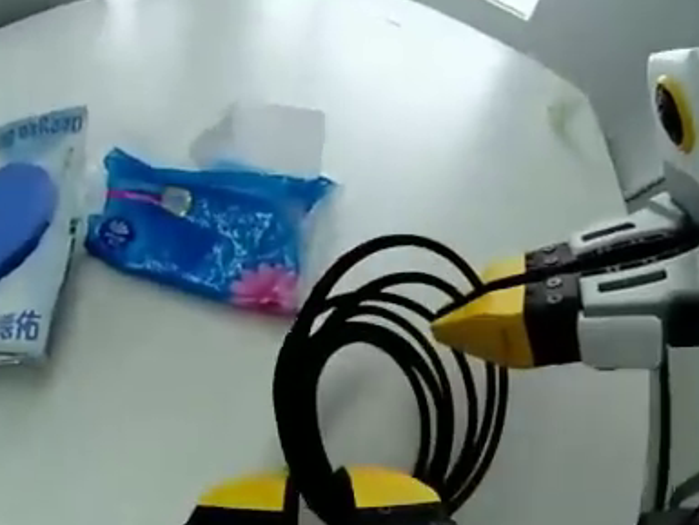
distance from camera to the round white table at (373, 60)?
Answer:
Around 47.0 centimetres.
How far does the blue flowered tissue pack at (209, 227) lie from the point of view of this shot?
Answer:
Around 20.7 centimetres.
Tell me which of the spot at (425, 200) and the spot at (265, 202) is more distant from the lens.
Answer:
The spot at (425, 200).
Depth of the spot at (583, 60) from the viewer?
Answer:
Around 147.6 centimetres.
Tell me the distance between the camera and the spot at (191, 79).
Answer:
Around 34.8 centimetres.
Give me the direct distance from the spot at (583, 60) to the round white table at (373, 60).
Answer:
Around 169.6 centimetres.
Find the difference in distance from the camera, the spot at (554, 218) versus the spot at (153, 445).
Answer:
Around 19.3 centimetres.
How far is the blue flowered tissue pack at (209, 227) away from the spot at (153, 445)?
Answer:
Around 12.0 centimetres.
